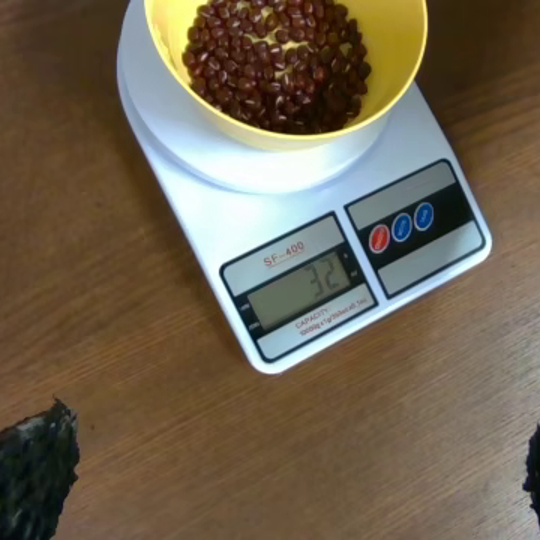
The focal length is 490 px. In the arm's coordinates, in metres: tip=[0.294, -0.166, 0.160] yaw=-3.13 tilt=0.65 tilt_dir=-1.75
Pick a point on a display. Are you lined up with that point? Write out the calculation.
Display: pixel (315, 282)
Where the gripper would land if lowered vertically: (264, 388)
Gap right in the picture ≈ 0.025 m
Gap up in the picture ≈ 0.056 m
Picture right, in the arm's axes = (cos(yaw), sin(yaw)) = (cos(-3.13), sin(-3.13)) = (-1.000, -0.012)
Picture up, in the arm's axes = (-sin(yaw), cos(yaw)) = (0.012, -1.000)
Move = gap right × picture right + gap up × picture up = 0.025 × (-1.000, -0.012) + 0.056 × (0.012, -1.000) = (-0.024, -0.056) m
Target = tip + move = (0.294, -0.166) + (-0.024, -0.056) = (0.270, -0.222) m
Distance to move = √((-0.024)² + (-0.056)²) = 0.061 m
Lined up (within 0.02 m)? 0.061 ≥ 0.02, so no
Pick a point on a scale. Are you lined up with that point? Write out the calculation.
Scale: pixel (335, 227)
Where the gripper would land if lowered vertically: (264, 388)
Gap right in the picture ≈ 0.034 m
Gap up in the picture ≈ 0.085 m
Picture right, in the arm's axes = (cos(yaw), sin(yaw)) = (cos(-3.13), sin(-3.13)) = (-1.000, -0.012)
Picture up, in the arm's axes = (-sin(yaw), cos(yaw)) = (0.012, -1.000)
Move = gap right × picture right + gap up × picture up = 0.034 × (-1.000, -0.012) + 0.085 × (0.012, -1.000) = (-0.033, -0.085) m
Target = tip + move = (0.294, -0.166) + (-0.033, -0.085) = (0.261, -0.251) m
Distance to move = √((-0.033)² + (-0.085)²) = 0.091 m
Lined up (within 0.02 m)? 0.091 ≥ 0.02, so no
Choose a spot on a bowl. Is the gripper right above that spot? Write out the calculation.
Bowl: pixel (386, 42)
Where the gripper would land if lowered vertically: (264, 388)
Gap right in the picture ≈ 0.052 m
Gap up in the picture ≈ 0.168 m
Picture right, in the arm's axes = (cos(yaw), sin(yaw)) = (cos(-3.13), sin(-3.13)) = (-1.000, -0.012)
Picture up, in the arm's axes = (-sin(yaw), cos(yaw)) = (0.012, -1.000)
Move = gap right × picture right + gap up × picture up = 0.052 × (-1.000, -0.012) + 0.168 × (0.012, -1.000) = (-0.050, -0.169) m
Target = tip + move = (0.294, -0.166) + (-0.050, -0.169) = (0.244, -0.335) m
Distance to move = √((-0.050)² + (-0.169)²) = 0.176 m
Lined up (within 0.02 m)? 0.176 ≥ 0.02, so no
